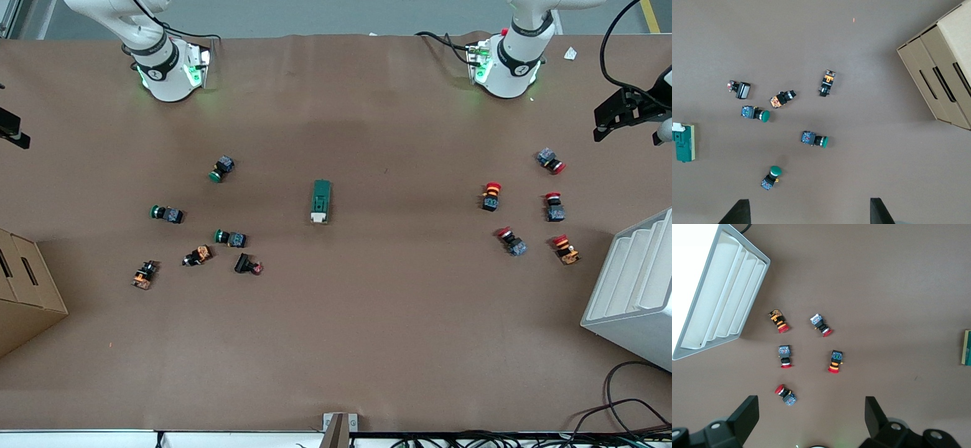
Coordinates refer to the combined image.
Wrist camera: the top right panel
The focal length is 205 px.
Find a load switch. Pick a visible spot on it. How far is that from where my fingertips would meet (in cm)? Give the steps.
Where the fingertips would meet: at (810, 201), depth ~ 16.4 cm
Load switch: at (684, 142), depth ~ 64.1 cm
Ahead = object depth - fingertip depth = 64.1 - 16.4 = 47.7 cm
Right of the fingertips ~ -43.2 cm
Down from the fingertips ~ -1.1 cm
Distance = sqrt(ahead**2 + right**2 + down**2) = sqrt(47.7**2 + (-43.2)**2 + (-1.1)**2) = 64.4 cm
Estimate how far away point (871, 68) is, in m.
0.595
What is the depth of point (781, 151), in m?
0.666
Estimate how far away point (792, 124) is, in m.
0.645
